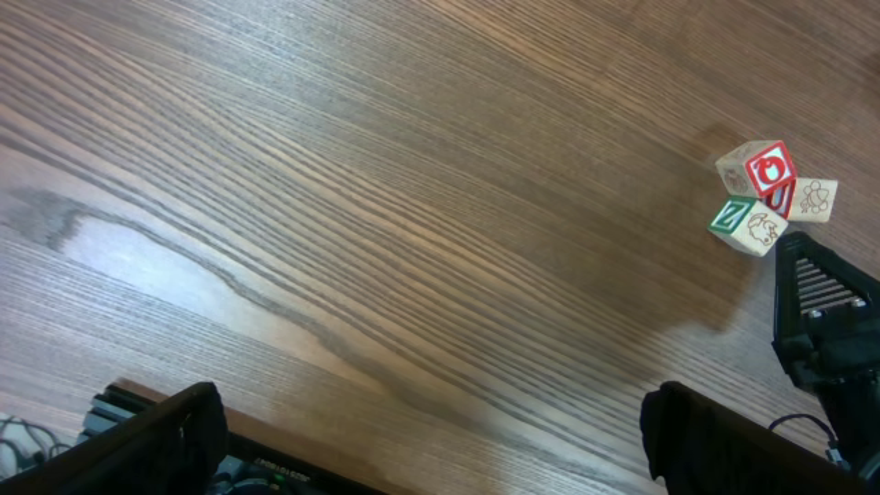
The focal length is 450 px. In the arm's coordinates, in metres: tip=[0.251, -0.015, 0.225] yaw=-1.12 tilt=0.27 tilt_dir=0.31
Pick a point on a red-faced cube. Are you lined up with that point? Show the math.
Red-faced cube: at (756, 169)
Where the gripper would land: (427, 233)
Gap right in the image ≈ 0.223 m
Gap up in the image ≈ 0.050 m
Image right, in the arm's axes = (cos(yaw), sin(yaw)) = (cos(-1.12), sin(-1.12)) = (0.436, -0.900)
Image up, in the arm's axes = (-sin(yaw), cos(yaw)) = (0.900, 0.436)
Move = gap right · image right + gap up · image up = 0.223 · (0.436, -0.900) + 0.050 · (0.900, 0.436) = (0.142, -0.179) m
Target = tip + move = (0.251, -0.015) + (0.142, -0.179) = (0.393, -0.194) m
Distance to move = √(0.142² + (-0.179)²) = 0.228 m
Lined up (within 0.02 m)? 0.228 ≥ 0.02, so no
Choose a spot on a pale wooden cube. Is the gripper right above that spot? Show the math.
Pale wooden cube: at (747, 226)
Where the gripper would land: (427, 233)
Gap right in the image ≈ 0.222 m
Gap up in the image ≈ 0.011 m
Image right, in the arm's axes = (cos(yaw), sin(yaw)) = (cos(-1.12), sin(-1.12)) = (0.436, -0.900)
Image up, in the arm's axes = (-sin(yaw), cos(yaw)) = (0.900, 0.436)
Move = gap right · image right + gap up · image up = 0.222 · (0.436, -0.900) + 0.011 · (0.900, 0.436) = (0.107, -0.195) m
Target = tip + move = (0.251, -0.015) + (0.107, -0.195) = (0.358, -0.210) m
Distance to move = √(0.107² + (-0.195)²) = 0.222 m
Lined up (within 0.02 m)? 0.222 ≥ 0.02, so no
